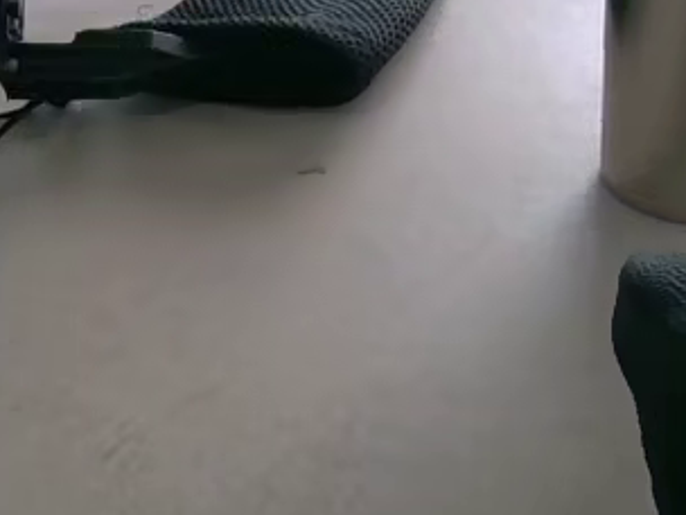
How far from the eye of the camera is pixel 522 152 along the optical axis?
29.1cm

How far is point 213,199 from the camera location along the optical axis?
0.282 meters

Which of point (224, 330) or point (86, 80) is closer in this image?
point (224, 330)

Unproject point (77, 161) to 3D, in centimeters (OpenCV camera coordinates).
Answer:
(-9.4, -3.4, 30.8)

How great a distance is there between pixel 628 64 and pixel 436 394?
107mm

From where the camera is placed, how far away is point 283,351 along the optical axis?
0.226m

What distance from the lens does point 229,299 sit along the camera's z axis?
242 mm

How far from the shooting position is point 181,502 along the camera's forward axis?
0.627ft

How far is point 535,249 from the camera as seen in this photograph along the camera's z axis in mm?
253

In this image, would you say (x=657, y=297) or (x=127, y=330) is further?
(x=127, y=330)

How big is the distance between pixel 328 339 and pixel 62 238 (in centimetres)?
9.8

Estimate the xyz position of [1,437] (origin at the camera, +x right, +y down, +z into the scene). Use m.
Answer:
(-0.082, 0.044, 0.208)

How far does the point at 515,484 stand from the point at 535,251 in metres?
0.081

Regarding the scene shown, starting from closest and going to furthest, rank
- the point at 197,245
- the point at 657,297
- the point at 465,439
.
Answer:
the point at 657,297, the point at 465,439, the point at 197,245

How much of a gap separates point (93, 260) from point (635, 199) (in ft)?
0.512

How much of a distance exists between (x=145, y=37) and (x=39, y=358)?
13.3cm

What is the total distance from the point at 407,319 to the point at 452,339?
1.3 cm

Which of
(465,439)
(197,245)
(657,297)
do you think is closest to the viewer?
(657,297)

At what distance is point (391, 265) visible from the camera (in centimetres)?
25.0

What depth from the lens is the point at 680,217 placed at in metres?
0.258

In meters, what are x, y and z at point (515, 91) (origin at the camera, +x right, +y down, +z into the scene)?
(0.059, -0.058, 0.322)

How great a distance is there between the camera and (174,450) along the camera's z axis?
0.663ft

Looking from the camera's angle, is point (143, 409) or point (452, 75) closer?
point (143, 409)
